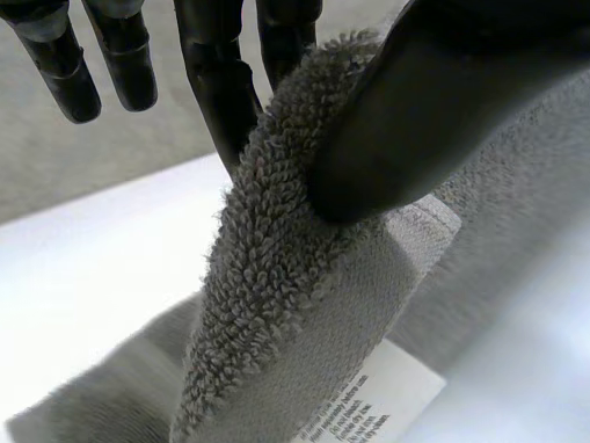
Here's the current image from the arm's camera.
How far away from the viewer does the spot at (81, 248) sit?
A) 53 centimeters
B) 95 centimeters
C) 30 centimeters
A) 53 centimeters
Say which is nearer to the lens: the spot at (339, 12) or the spot at (24, 326).
A) the spot at (24, 326)
B) the spot at (339, 12)
A) the spot at (24, 326)
Camera distance of the spot at (158, 45)?
A) 99 centimeters
B) 70 centimeters
B) 70 centimeters
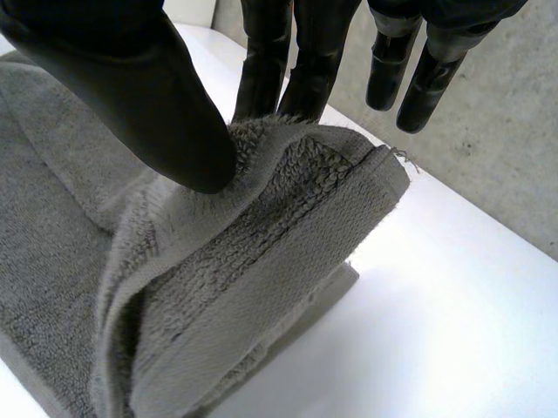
How far away from the viewer does the spot at (472, 145) sit?
A) 26 centimeters
B) 58 centimeters
B) 58 centimeters
Say which is nearer to the lens: the spot at (445, 171) or the spot at (533, 173).
A) the spot at (445, 171)
B) the spot at (533, 173)
B) the spot at (533, 173)
Camera distance of the spot at (365, 66)?
A) 69 centimeters
B) 142 centimeters
A) 69 centimeters
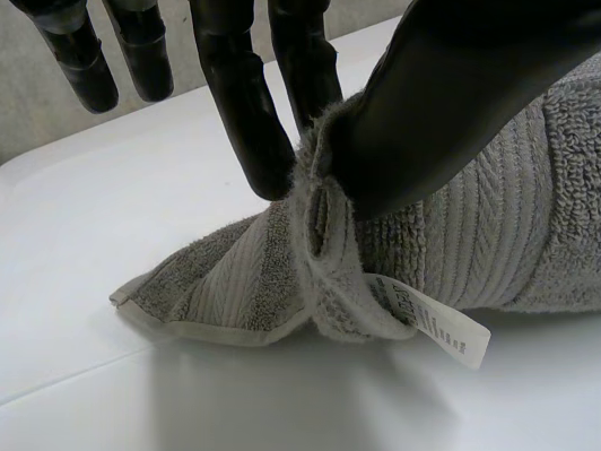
How far away from the viewer does the spot at (132, 89) sit?
A) 68 centimeters
B) 174 centimeters
C) 109 centimeters
A) 68 centimeters
Say which is nearer to the lens: the spot at (29, 94) or the spot at (501, 291).
A) the spot at (29, 94)
B) the spot at (501, 291)
B) the spot at (501, 291)
Camera distance of the spot at (550, 392)?
A) 26 centimeters
B) 65 centimeters
C) 17 centimeters
D) 41 centimeters
C) 17 centimeters
